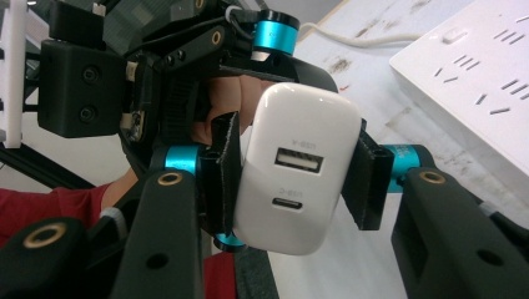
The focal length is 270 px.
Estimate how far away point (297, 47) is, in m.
0.471
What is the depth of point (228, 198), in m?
0.089
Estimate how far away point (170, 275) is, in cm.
4.6
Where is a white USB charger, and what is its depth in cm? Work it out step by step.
Pixel: (307, 121)
Edge pixels: (275, 251), (315, 89)
Apparent size = sqrt((315 - 275)**2 + (251 - 89)**2) = 167 px
True size ~ 5.6 cm
Distance from the camera = focal length * true size / apparent size = 270 * 5.6 / 167 = 9.1 cm
